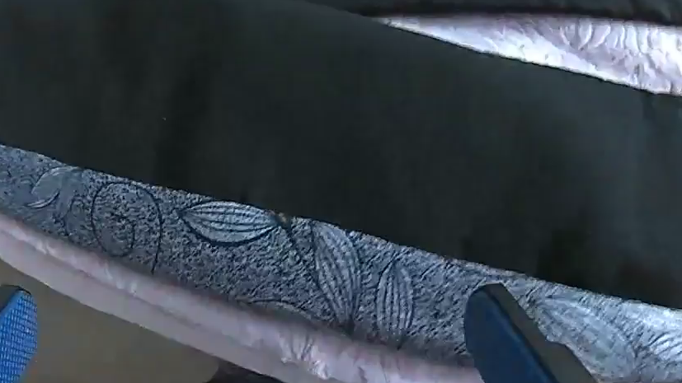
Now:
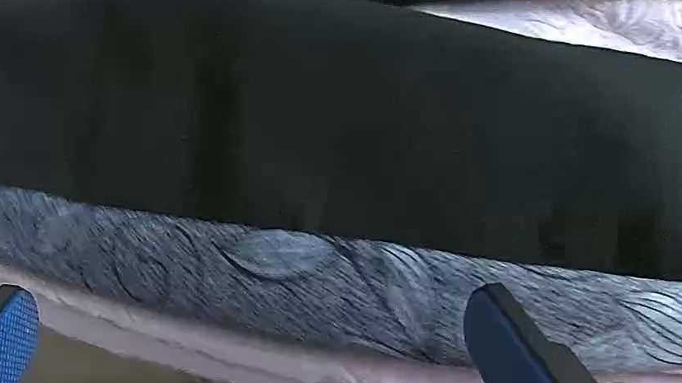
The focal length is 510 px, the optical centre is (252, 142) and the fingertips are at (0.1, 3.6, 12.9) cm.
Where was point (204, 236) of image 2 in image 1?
[168, 202]
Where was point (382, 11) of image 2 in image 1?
[351, 21]
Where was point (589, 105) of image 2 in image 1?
[536, 120]
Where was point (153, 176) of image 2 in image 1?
[143, 151]
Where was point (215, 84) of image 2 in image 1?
[200, 75]
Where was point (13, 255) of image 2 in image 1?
[10, 207]
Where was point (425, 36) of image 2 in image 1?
[384, 44]
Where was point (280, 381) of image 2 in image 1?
[226, 344]
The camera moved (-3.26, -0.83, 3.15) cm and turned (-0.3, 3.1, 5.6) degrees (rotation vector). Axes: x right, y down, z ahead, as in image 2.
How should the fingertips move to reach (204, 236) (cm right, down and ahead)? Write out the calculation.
Match in image 1: (168, 202)
Lens distortion: small
Corrected for the turn = (168, 202) rotated by (0.3, -3.1, -5.6) degrees = (146, 209)
Parallax in x = 146 − 204 = -58 px
Pixels from centre = 146 − 252 = -106 px
Depth = (focal length × move right − pixels from centre × move ahead) ÷ parallax = (510 × (-3.26) − (-106) × 3.15) ÷ (-58) = (-1662.6 − (-333.9)) ÷ (-58) = -1328.7 ÷ (-58) = 22.9 cm
Right of the camera = (x − centre x) × depth ÷ focal length = (204 − 252) × 22.9 ÷ 510 = -2.2 cm
Down from the camera = (y − centre y) × depth ÷ focal length = (236 − 142) × 22.9 ÷ 510 = 4.2 cm
From the fingertips = (right, down, depth) − fingertips = (-2.2, 4.2, 22.9) − (0.1, 3.6, 12.9) = (-2.3, 0.6, 10.0) cm
Between the fingers? no
